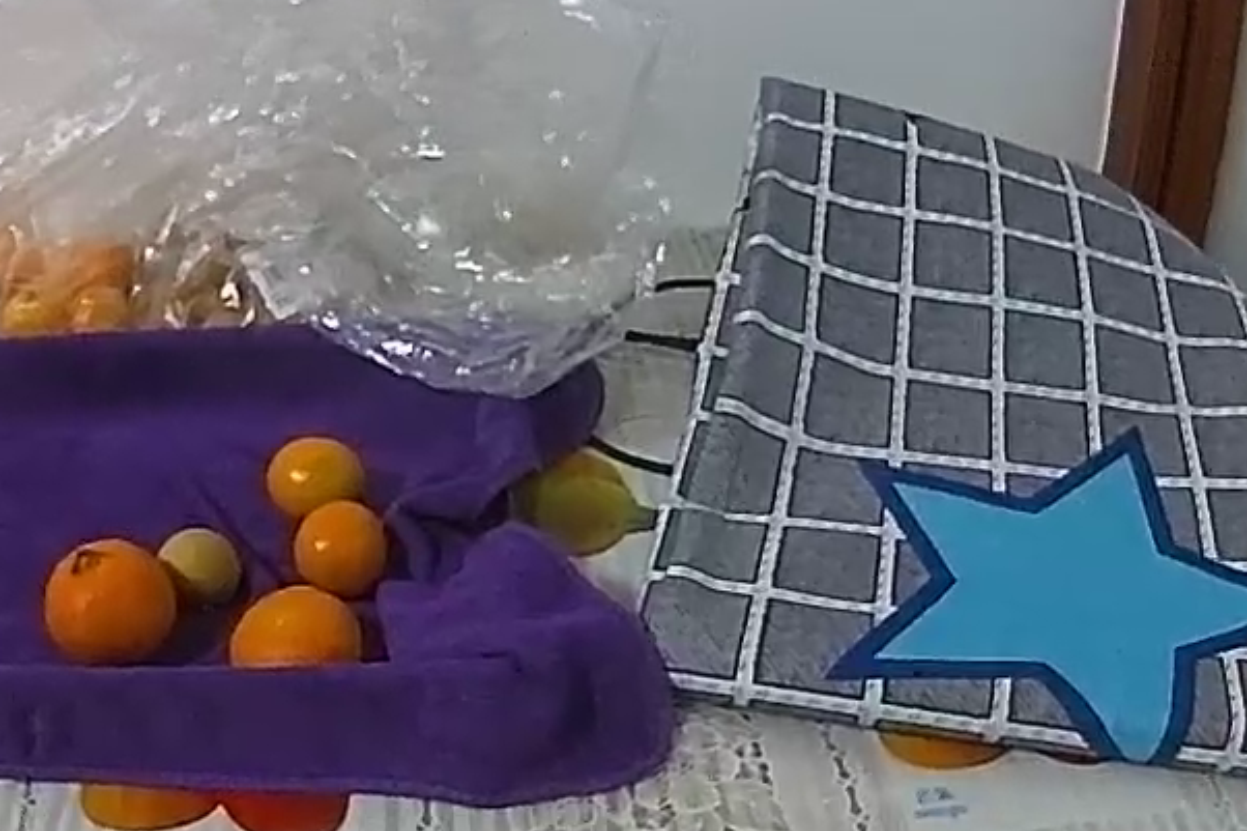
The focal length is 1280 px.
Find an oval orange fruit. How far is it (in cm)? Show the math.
Location: (110, 593)
Opposite edges: (44, 599), (177, 599)
Size in the image = 177 - 44 = 133 px
True size ≈ 4.4 cm
Depth = focal length · true size / size in the image = 1280 · 4.4 / 133 = 42.3 cm
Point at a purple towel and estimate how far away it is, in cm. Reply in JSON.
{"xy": [502, 689], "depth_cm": 35.6}
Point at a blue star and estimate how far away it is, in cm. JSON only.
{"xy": [1065, 585], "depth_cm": 39.5}
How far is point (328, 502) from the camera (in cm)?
45.0
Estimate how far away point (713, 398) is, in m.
0.48
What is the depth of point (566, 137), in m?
0.48
